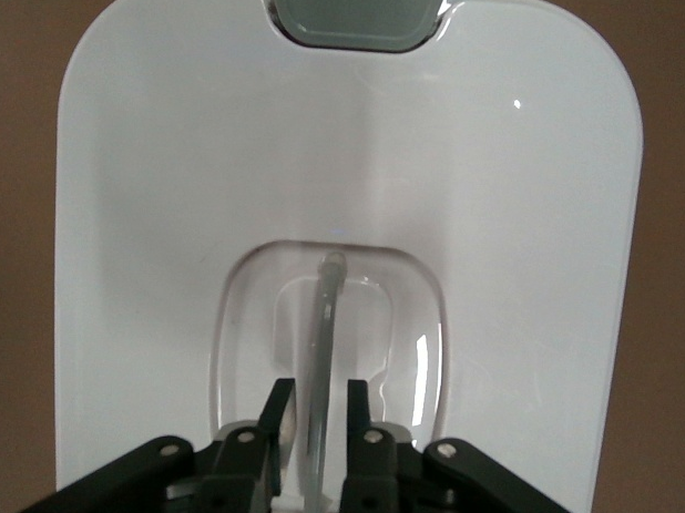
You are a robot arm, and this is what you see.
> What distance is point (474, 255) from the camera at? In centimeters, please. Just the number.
16.9
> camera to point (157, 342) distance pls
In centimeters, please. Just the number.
17.8
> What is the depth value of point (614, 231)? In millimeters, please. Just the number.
164
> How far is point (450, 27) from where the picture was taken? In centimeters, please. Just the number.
15.6
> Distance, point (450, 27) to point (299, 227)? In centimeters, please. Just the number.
9.3
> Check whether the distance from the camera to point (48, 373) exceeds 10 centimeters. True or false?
True
